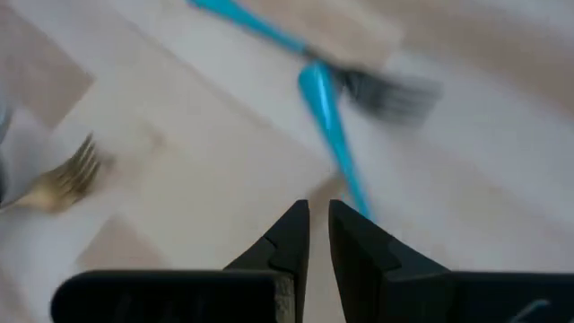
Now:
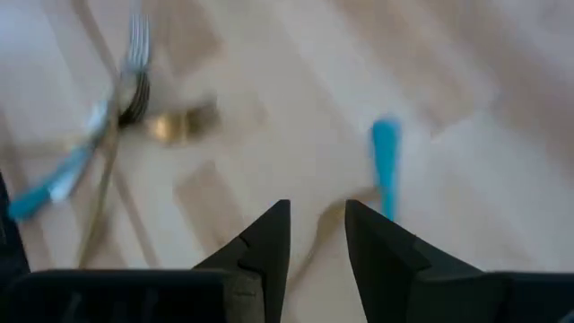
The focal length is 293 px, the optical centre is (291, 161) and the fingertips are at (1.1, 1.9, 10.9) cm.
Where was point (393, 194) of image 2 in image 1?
[357, 179]
